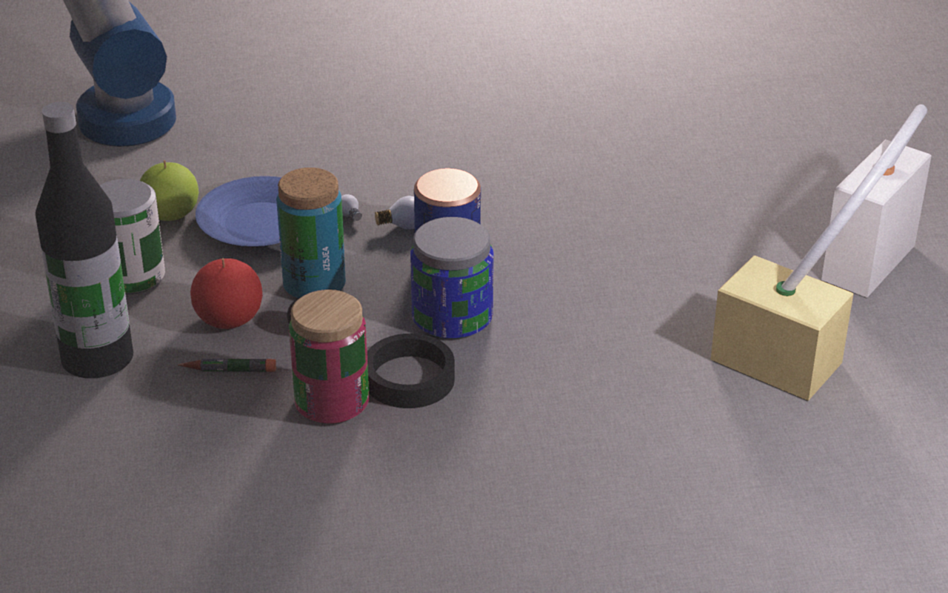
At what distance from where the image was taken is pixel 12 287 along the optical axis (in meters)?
1.951

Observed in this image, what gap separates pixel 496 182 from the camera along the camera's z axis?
2127 millimetres

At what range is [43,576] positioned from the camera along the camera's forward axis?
62.67 inches

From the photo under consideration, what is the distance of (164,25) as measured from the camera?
8.047 ft

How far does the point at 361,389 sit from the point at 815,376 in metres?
0.463

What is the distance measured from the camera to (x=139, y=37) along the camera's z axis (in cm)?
212.2

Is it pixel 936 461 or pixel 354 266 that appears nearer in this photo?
pixel 936 461

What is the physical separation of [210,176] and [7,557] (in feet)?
2.168

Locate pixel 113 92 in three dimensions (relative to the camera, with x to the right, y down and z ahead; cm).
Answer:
(-44.3, -25.1, 214.7)

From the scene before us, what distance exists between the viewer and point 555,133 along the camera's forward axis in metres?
2.221

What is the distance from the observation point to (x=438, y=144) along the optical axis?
2197mm

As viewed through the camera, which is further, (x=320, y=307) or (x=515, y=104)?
(x=515, y=104)

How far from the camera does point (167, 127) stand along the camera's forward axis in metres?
2.210

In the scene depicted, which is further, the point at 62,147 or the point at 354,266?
the point at 354,266

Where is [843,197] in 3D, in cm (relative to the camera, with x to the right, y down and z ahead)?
(40.0, -10.7, 188.9)

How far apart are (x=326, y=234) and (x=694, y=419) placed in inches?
17.36

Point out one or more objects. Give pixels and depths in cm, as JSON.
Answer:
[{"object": "bulb", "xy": [398, 214], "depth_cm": 202.1}, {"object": "marker", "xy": [232, 365], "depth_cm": 182.2}]

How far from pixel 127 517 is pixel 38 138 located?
2.373ft
